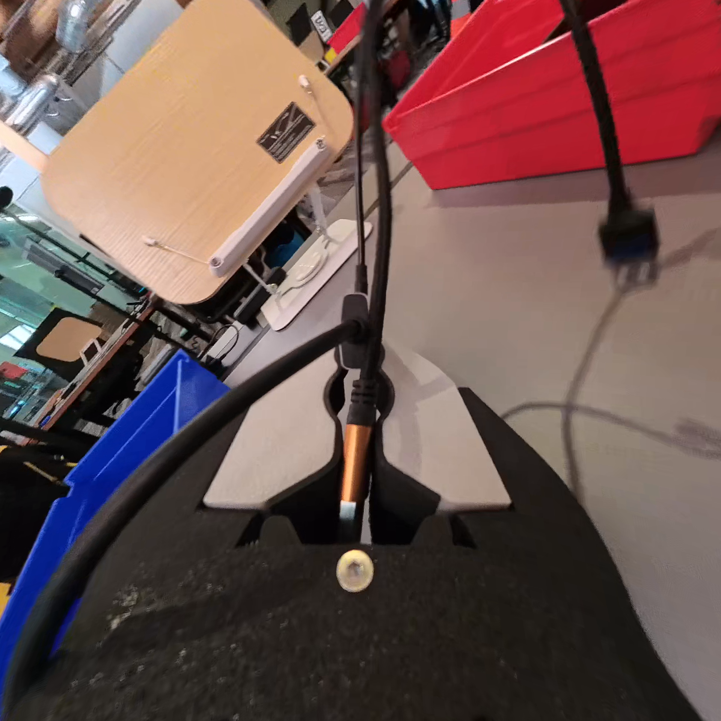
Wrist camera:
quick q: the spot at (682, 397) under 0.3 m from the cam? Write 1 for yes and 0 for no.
1
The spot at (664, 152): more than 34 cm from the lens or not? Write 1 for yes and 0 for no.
0
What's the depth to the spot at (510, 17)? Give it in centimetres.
Approx. 36.2 cm.
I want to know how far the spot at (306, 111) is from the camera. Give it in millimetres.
Approx. 380 mm.
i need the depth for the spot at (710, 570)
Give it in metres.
Approx. 0.111 m.
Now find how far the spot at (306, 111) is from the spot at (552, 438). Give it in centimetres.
Approx. 44.9 cm.
